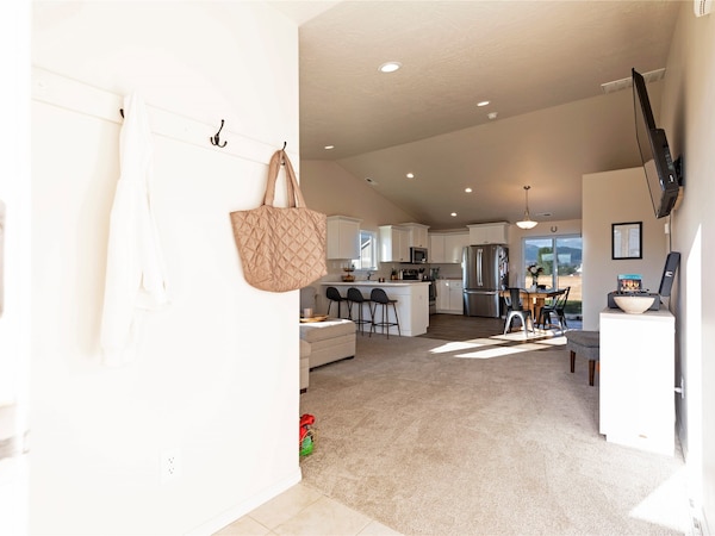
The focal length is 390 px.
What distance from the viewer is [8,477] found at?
361 millimetres

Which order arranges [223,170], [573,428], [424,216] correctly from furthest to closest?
[424,216], [573,428], [223,170]

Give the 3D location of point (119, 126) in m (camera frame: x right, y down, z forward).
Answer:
(-0.90, -0.53, 1.49)

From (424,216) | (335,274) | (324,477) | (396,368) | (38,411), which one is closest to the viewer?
(38,411)

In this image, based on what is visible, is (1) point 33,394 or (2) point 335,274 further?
(2) point 335,274

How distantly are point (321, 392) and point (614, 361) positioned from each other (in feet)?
7.83

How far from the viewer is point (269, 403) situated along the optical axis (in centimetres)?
202

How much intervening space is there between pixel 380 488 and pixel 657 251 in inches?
203

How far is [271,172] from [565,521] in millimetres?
2166

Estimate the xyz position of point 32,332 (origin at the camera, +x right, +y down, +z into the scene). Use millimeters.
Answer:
(-1089, 218, 1328)

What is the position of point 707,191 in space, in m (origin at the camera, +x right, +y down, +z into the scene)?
(1.61, -0.35, 1.76)

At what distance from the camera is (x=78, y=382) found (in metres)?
1.39

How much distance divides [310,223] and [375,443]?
1542mm

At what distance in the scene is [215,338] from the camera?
5.88 ft

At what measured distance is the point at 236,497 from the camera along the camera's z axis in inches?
73.4

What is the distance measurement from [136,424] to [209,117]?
52.4 inches

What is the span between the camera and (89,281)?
142cm

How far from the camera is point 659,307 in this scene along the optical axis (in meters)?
2.79

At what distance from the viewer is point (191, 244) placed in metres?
1.71

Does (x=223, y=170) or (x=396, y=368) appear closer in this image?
(x=223, y=170)

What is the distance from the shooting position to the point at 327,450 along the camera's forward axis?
8.20 ft

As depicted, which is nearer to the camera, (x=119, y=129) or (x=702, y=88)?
(x=119, y=129)

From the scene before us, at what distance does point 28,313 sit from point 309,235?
5.41ft
